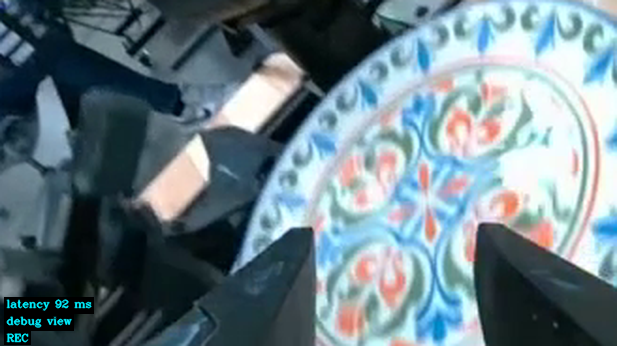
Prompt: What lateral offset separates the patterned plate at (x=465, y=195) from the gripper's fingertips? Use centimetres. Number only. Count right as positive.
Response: 4.3

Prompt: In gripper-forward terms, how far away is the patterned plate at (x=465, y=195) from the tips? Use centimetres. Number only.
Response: 14.0

